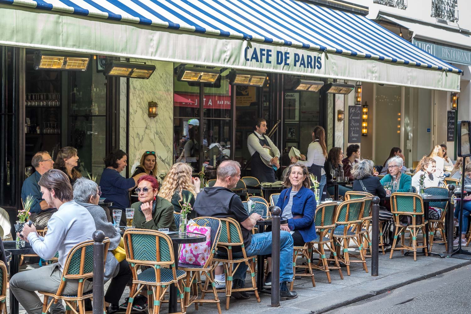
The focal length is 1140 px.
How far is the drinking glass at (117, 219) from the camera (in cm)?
1055.2
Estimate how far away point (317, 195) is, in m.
15.275
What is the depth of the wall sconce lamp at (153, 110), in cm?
1983.1
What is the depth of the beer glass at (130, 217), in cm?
1042.2
